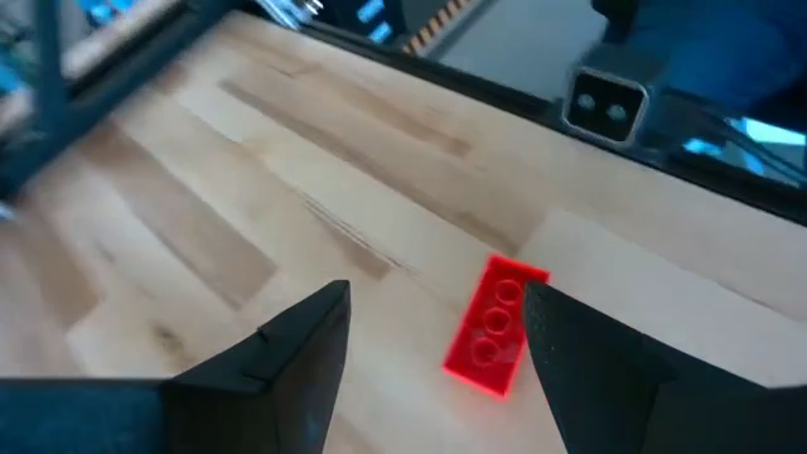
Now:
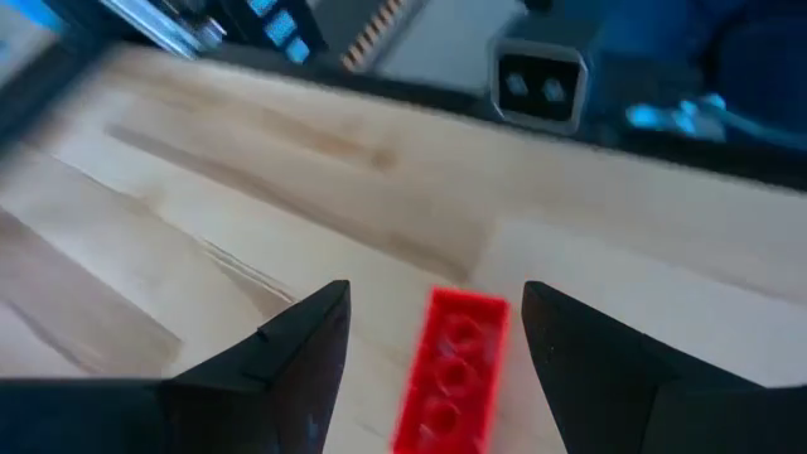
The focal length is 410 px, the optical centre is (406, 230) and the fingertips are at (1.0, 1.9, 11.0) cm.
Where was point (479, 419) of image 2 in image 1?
[513, 355]
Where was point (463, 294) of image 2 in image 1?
[514, 263]
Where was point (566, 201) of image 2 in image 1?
[610, 207]
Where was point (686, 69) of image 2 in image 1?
[738, 110]
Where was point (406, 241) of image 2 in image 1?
[470, 216]
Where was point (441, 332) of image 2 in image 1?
[492, 290]
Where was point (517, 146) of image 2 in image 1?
[576, 155]
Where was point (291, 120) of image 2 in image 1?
[379, 100]
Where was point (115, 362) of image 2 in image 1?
[224, 275]
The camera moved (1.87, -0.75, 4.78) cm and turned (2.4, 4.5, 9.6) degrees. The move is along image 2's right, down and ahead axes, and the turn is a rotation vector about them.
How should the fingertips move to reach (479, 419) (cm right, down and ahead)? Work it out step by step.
Same point in image 1: (513, 355)
Lens distortion: small
With the camera's turn undone = (513, 355) rotated by (-2.4, -4.5, -9.6) degrees = (501, 354)
Parallax in y = 354 - 419 = -65 px
Pixels from centre = 354 - 230 = 124 px
Depth = (focal length × move down - pixels from centre × move ahead) / parallax = (410 × (-0.75) - 124 × 4.78) / (-65) = (-307.5 - 592.72) / (-65) = -900.22 / (-65) = 13.8 cm
Right of the camera = (x - centre x) × depth / focal length = (479 - 406) × 13.8 / 410 = 2.5 cm
Down from the camera = (y - centre y) × depth / focal length = (419 - 230) × 13.8 / 410 = 6.4 cm
From the fingertips = (right, down, depth) - fingertips = (2.5, 6.4, 13.8) - (1.0, 1.9, 11.0) = (1.5, 4.5, 2.8) cm
Between the fingers? no
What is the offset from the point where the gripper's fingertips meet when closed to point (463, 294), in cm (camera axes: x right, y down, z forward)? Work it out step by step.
Same point in image 1: (514, 263)
Lens distortion: small
With the camera's turn undone = (514, 263) rotated by (-2.4, -4.5, -9.6) degrees = (486, 264)
Parallax in y = 264 - 294 = -30 px
Pixels from centre = 264 - 230 = 34 px
Depth = (focal length × move down - pixels from centre × move ahead) / parallax = (410 × (-0.75) - 34 × 4.78) / (-30) = (-307.5 - 162.52) / (-30) = -470.02 / (-30) = 15.7 cm
Right of the camera = (x - centre x) × depth / focal length = (463 - 406) × 15.7 / 410 = 2.2 cm
Down from the camera = (y - centre y) × depth / focal length = (294 - 230) × 15.7 / 410 = 2.5 cm
From the fingertips = (right, down, depth) - fingertips = (2.2, 2.5, 15.7) - (1.0, 1.9, 11.0) = (1.2, 0.6, 4.7) cm
Between the fingers? no
